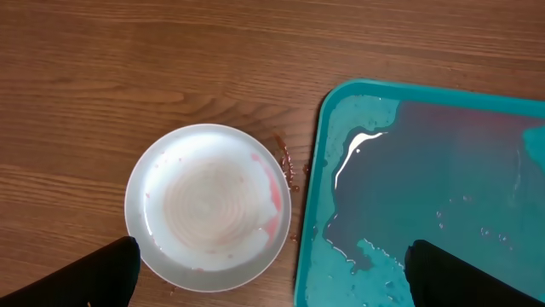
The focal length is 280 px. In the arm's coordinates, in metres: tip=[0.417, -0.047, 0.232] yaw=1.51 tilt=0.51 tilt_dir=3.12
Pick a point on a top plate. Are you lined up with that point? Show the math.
Top plate: pixel (209, 205)
Where the gripper would land: (276, 194)
Error right in the image: about -0.079 m
Error up in the image: about -0.015 m
Image right, in the arm's axes = (cos(yaw), sin(yaw)) = (cos(1.51), sin(1.51)) = (0.061, 0.998)
Image up, in the arm's axes = (-sin(yaw), cos(yaw)) = (-0.998, 0.061)
Move = error right * image right + error up * image up = -0.079 * (0.061, 0.998) + (-0.015) * (-0.998, 0.061) = (0.010, -0.080) m
Target = tip + move = (0.417, -0.047) + (0.010, -0.080) = (0.427, -0.127) m
Distance to move = sqrt(0.010^2 + (-0.080)^2) = 0.081 m
Lined up (within 0.02 m)? 0.081 >= 0.02, so no
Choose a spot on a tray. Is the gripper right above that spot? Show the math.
Tray: pixel (409, 128)
Where the gripper would land: (276, 194)
Error right in the image: about 0.156 m
Error up in the image: about 0.079 m
Image right, in the arm's axes = (cos(yaw), sin(yaw)) = (cos(1.51), sin(1.51)) = (0.061, 0.998)
Image up, in the arm's axes = (-sin(yaw), cos(yaw)) = (-0.998, 0.061)
Move = error right * image right + error up * image up = 0.156 * (0.061, 0.998) + 0.079 * (-0.998, 0.061) = (-0.069, 0.161) m
Target = tip + move = (0.417, -0.047) + (-0.069, 0.161) = (0.348, 0.114) m
Distance to move = sqrt((-0.069)^2 + 0.161^2) = 0.175 m
Lined up (within 0.02 m)? 0.175 >= 0.02, so no
